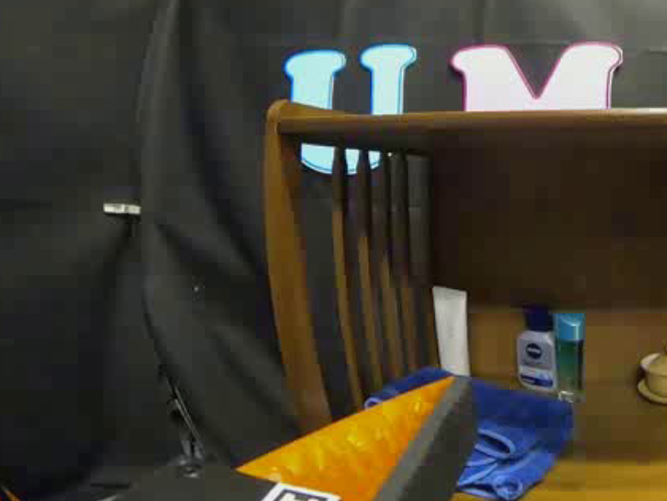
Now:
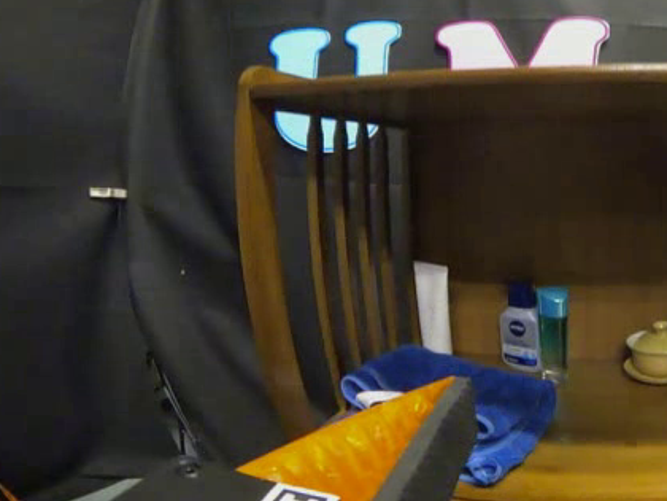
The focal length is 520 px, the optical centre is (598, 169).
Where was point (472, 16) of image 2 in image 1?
[486, 40]
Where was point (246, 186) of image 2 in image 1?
[274, 215]
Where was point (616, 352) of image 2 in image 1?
[631, 373]
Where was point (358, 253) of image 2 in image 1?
[380, 278]
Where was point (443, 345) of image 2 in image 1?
[461, 367]
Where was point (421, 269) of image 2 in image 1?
[440, 293]
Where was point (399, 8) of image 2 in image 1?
[414, 31]
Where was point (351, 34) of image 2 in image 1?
[367, 56]
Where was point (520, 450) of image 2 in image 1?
[539, 469]
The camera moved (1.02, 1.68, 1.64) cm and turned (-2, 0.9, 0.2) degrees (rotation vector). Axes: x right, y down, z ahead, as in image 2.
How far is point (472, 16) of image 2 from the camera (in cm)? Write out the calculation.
Match in image 1: (486, 40)
Lens distortion: too large to triangulate
Depth by eye ≈ 105.3 cm
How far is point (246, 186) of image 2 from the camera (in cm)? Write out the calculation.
Match in image 1: (274, 215)
Lens distortion: too large to triangulate
Depth by eye ≈ 33.0 cm
